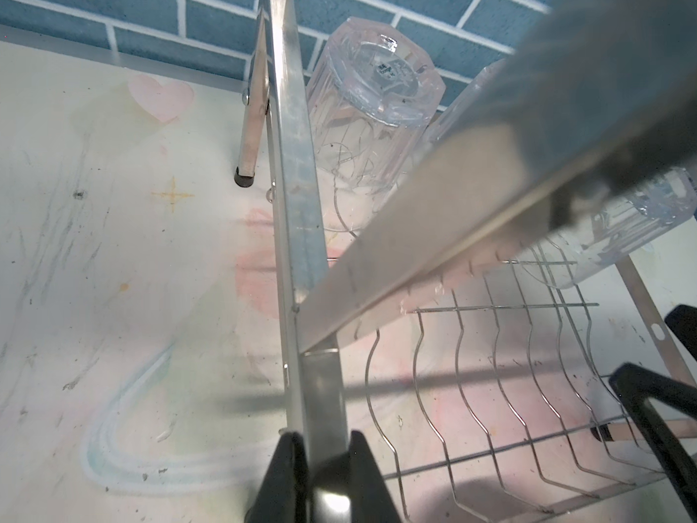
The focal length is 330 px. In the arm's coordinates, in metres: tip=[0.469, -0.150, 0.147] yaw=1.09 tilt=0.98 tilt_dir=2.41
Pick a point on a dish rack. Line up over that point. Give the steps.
Dish rack: at (534, 421)
Where the gripper would land: (316, 447)
Offset right in the picture: about 0.240 m
Offset up in the picture: about 0.010 m
Picture right, in the arm's axes = (cos(yaw), sin(yaw)) = (cos(1.09), sin(1.09)) = (0.462, 0.887)
Picture up, in the arm's axes = (-sin(yaw), cos(yaw)) = (-0.887, 0.462)
Move = offset right * picture right + offset up * picture up = 0.240 * (0.462, 0.887) + 0.010 * (-0.887, 0.462) = (0.102, 0.217) m
Goal = tip + move = (0.469, -0.150) + (0.102, 0.217) = (0.571, 0.067) m
Length of the move = sqrt(0.102^2 + 0.217^2) = 0.240 m
Lined up already (within 0.02 m)? 0.240 >= 0.02, so no
